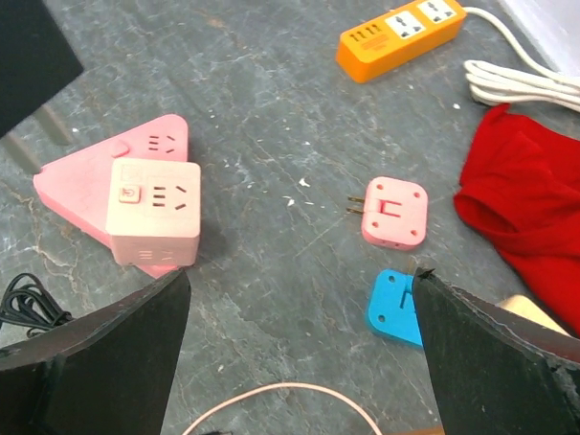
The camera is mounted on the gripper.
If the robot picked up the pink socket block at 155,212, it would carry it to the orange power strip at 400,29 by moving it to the right in the frame.
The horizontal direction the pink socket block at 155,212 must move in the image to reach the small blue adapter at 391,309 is right.
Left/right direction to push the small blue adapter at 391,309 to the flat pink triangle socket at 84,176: left.
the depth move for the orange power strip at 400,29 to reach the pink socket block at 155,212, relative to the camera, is closer
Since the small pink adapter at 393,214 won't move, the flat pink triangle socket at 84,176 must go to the right in the image to meet it.
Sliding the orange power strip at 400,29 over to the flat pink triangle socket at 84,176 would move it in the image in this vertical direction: down.
